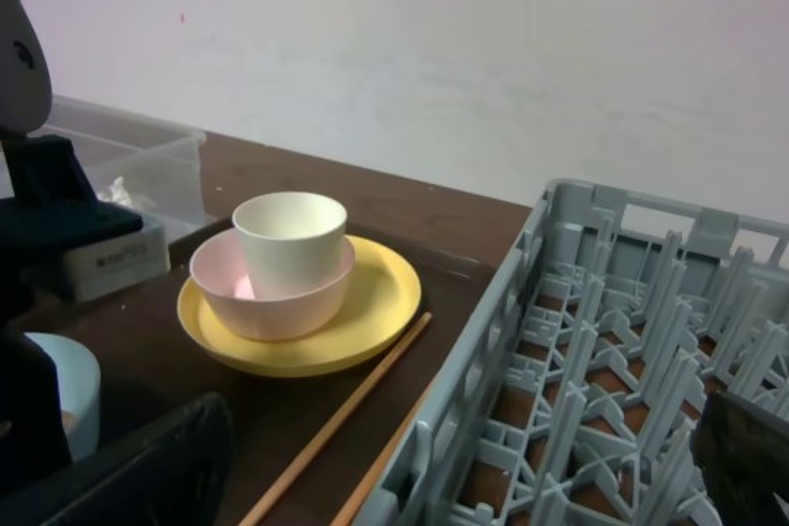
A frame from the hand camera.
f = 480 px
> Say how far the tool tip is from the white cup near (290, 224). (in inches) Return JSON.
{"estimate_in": 11.6}
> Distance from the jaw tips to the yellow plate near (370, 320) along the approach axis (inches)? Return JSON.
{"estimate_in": 9.9}
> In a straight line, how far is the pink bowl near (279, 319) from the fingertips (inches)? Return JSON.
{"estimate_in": 10.4}
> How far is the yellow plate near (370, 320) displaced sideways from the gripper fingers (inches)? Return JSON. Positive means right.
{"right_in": -2.7}
